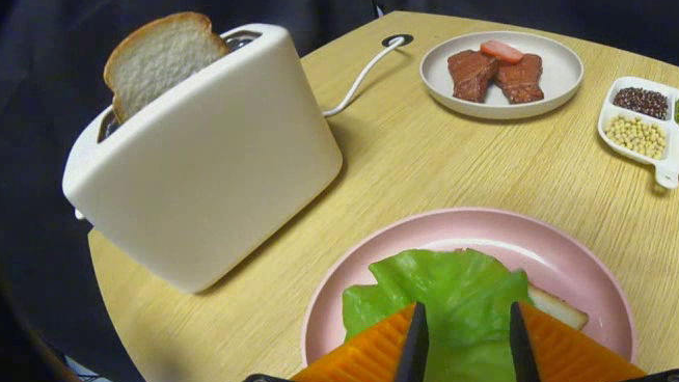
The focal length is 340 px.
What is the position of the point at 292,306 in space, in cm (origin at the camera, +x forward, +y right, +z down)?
(26.4, -4.5, 10.5)

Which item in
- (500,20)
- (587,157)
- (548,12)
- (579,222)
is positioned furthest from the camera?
(500,20)

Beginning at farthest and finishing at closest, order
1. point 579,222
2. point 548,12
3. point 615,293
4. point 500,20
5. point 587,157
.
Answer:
point 500,20, point 548,12, point 587,157, point 579,222, point 615,293

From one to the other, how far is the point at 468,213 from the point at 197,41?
245 millimetres

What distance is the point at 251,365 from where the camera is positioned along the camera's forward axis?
239mm

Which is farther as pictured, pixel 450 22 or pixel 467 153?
pixel 450 22

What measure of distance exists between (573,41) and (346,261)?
520 mm

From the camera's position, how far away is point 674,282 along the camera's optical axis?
0.148m

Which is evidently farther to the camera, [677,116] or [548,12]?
[548,12]

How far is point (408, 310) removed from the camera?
0.142 meters

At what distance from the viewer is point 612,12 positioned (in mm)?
387

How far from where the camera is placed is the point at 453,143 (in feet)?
1.068

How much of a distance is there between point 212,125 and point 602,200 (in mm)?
307

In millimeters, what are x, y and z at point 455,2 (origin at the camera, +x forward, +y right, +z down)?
(753, 266, -586)

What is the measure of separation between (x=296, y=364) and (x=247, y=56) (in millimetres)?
247

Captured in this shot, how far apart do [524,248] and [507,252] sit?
0.043 ft

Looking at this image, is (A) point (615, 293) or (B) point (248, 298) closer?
(A) point (615, 293)

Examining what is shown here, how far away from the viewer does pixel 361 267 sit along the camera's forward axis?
9.46 inches

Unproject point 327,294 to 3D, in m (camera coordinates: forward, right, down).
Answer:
(0.224, -0.012, 0.079)

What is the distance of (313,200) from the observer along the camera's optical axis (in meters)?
0.334

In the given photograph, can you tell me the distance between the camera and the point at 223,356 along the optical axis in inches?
9.98

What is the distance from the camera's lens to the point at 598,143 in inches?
10.09

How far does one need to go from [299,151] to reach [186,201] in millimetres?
104
